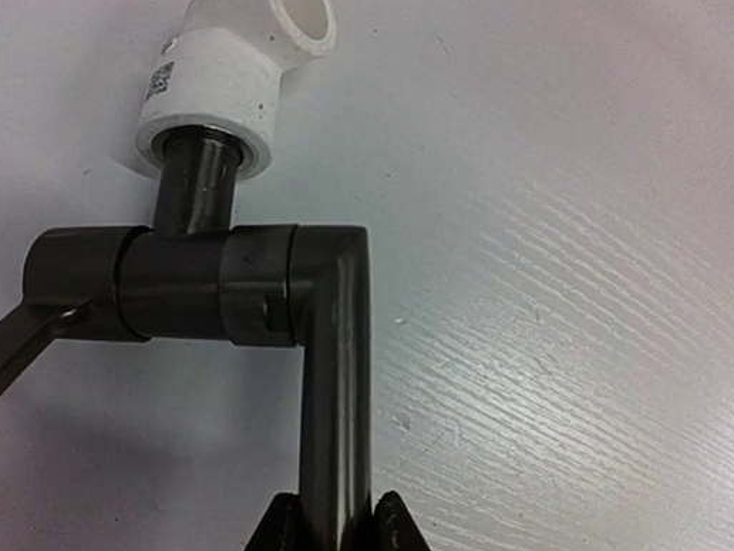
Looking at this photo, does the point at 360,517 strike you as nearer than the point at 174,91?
Yes

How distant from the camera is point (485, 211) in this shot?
150 millimetres

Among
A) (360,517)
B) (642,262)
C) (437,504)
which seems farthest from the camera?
(642,262)

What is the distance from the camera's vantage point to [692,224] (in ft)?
0.532

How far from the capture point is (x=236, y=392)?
0.432 feet

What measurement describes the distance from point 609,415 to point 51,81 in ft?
0.744

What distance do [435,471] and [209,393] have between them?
7.0cm

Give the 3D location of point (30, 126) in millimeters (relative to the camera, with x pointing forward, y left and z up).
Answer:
(135, 117, 52)

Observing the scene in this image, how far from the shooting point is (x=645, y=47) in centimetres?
17.5

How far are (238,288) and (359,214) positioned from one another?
0.058 m

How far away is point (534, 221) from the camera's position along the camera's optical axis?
0.499 ft

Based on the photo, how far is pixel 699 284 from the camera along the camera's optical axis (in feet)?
0.519

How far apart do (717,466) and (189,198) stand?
8.15 inches

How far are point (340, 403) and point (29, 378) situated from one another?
0.108 m

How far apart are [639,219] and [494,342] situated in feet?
0.245

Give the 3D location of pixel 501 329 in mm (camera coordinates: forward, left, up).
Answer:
(145, -41, -17)

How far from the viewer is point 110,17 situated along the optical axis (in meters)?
0.146

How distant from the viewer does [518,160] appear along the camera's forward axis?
0.509 feet

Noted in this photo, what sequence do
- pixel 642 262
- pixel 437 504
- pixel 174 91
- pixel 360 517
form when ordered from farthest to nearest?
1. pixel 642 262
2. pixel 437 504
3. pixel 174 91
4. pixel 360 517

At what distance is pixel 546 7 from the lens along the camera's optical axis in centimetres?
17.0

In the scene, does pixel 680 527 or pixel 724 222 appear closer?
pixel 680 527

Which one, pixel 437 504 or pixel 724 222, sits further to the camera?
pixel 724 222

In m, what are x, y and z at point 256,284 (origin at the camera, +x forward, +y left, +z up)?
(0.095, 0.022, -0.002)
